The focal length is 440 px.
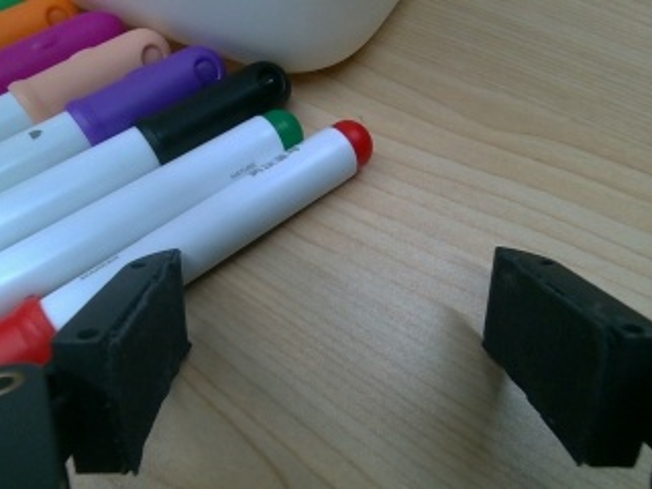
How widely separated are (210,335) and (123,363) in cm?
4.4

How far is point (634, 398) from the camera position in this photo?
64 mm

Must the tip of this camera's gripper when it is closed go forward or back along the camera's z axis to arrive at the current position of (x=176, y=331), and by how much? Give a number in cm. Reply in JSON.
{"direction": "back", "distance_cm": 3.1}

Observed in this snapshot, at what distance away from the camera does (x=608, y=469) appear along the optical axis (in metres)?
0.08

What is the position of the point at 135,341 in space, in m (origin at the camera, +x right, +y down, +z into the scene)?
(-0.028, 0.014, 0.064)

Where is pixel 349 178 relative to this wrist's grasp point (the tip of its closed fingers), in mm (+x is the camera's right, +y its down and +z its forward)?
(5, -26, 17)

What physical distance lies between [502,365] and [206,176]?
0.08 metres

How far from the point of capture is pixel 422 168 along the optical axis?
134 mm

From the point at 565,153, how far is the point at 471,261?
53 mm

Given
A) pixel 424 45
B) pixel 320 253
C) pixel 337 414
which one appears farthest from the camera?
pixel 424 45

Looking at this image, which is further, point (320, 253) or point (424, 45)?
point (424, 45)

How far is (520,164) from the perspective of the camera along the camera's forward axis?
0.14 metres

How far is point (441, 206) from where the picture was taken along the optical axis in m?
0.13

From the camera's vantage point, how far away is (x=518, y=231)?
0.410 ft

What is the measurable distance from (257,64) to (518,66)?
94 mm

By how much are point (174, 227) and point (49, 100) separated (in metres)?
0.06

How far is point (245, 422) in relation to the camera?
0.309 ft

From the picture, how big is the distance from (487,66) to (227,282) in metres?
0.12

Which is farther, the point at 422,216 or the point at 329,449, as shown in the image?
the point at 422,216

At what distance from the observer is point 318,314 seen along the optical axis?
108 mm

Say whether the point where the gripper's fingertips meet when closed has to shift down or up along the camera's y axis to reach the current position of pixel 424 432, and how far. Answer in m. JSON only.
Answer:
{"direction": "down", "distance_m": 0.034}

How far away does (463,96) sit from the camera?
5.94 inches

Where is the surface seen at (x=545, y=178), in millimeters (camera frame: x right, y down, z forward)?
(65, -20, 135)

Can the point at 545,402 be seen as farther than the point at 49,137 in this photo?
No

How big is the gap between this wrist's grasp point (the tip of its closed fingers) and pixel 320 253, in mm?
7

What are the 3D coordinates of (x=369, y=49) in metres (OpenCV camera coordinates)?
(0.016, -0.070, 0.161)

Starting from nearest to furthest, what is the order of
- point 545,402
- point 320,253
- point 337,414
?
point 545,402 < point 337,414 < point 320,253
